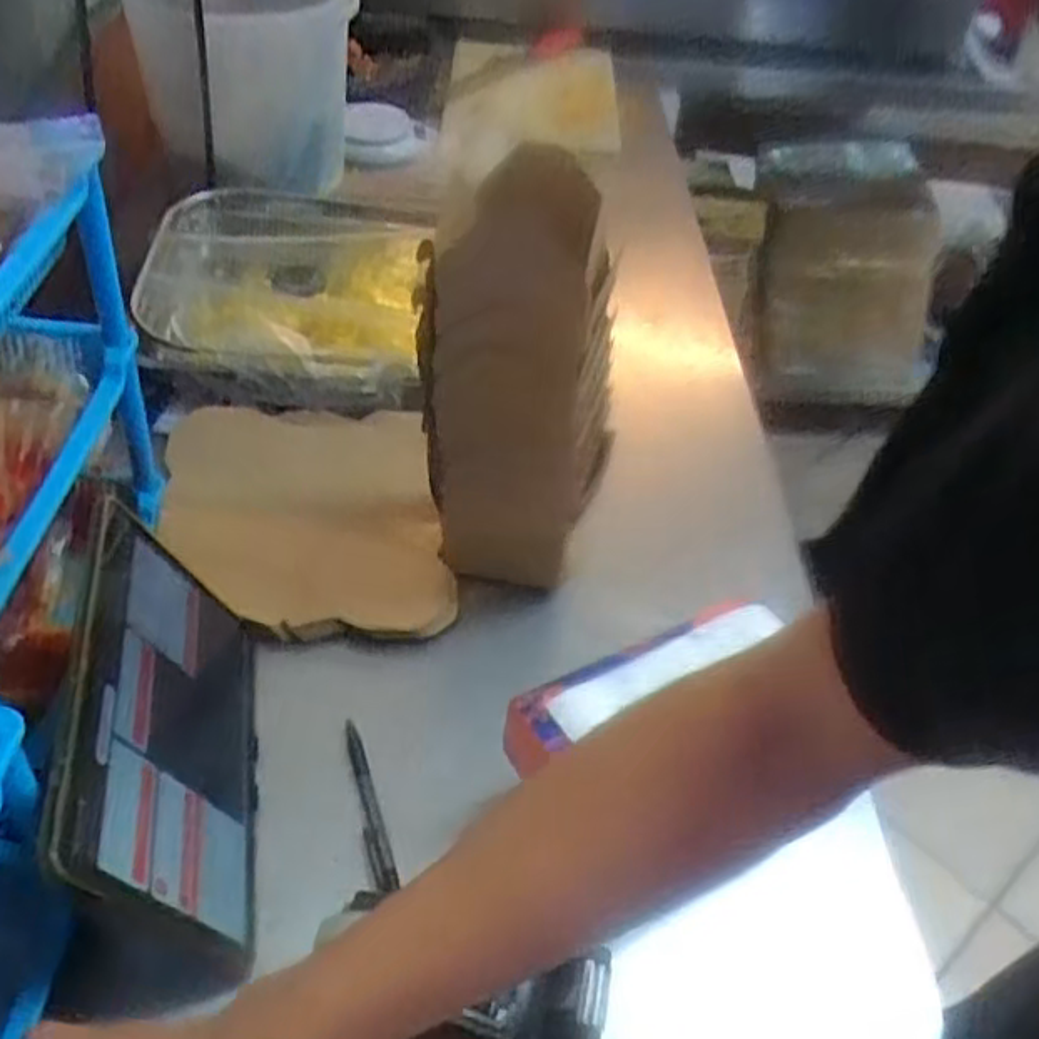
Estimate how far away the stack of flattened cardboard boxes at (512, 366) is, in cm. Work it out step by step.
Edge pixels: (518, 145), (515, 584)
Physical size ≈ 30.6 cm
Size in the image = √((518 - 515)² + (584 - 145)²) = 439 px
Focal length ≈ 1000 px
Depth = focal length · physical size / size in the image = 1000 · 30.6 / 439 = 69.7 cm
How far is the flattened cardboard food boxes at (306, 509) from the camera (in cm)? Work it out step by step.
Edge pixels: (156, 531), (440, 529)
Physical size ≈ 23.6 cm
Size in the image = √((440 - 156)² + (531 - 529)²) = 284 px
Depth = focal length · physical size / size in the image = 1000 · 23.6 / 284 = 83.1 cm
